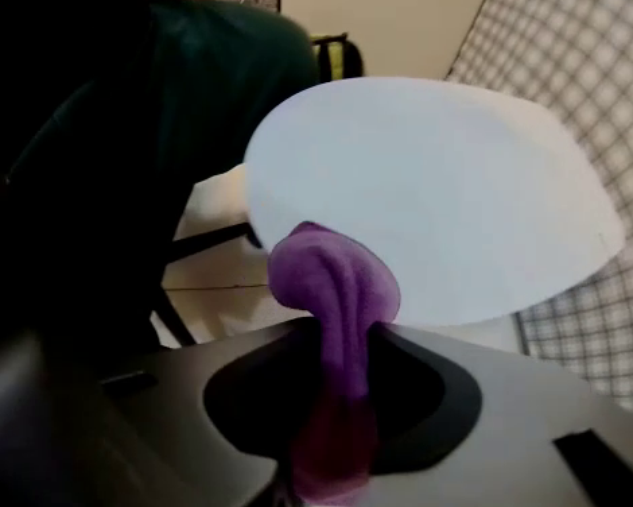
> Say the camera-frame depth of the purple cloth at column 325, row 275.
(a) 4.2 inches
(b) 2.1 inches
a
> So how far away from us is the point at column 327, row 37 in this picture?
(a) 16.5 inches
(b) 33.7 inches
a
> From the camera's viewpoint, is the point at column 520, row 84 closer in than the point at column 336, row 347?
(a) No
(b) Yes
a
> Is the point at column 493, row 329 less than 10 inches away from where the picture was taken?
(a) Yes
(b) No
b
